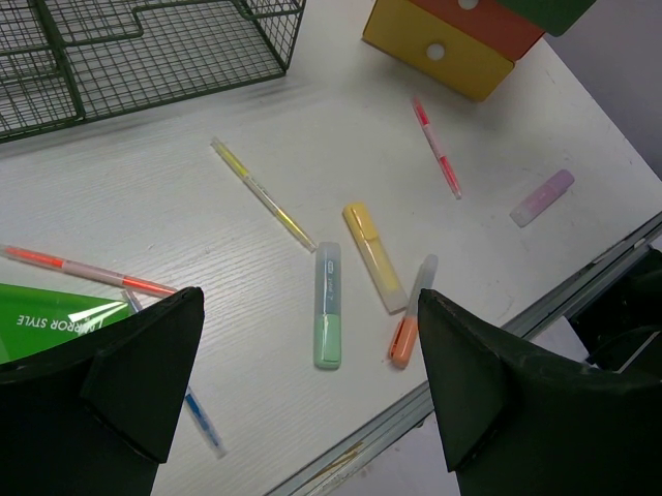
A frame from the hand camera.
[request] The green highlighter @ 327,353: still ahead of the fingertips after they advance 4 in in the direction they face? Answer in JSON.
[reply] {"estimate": false}
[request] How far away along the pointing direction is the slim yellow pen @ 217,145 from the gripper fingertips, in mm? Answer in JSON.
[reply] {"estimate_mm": 262}
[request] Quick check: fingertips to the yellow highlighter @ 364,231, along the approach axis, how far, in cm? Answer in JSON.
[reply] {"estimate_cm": 19.3}
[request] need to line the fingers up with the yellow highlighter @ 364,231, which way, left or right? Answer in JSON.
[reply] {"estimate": "right"}
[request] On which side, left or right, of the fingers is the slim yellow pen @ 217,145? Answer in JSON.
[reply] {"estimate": "left"}
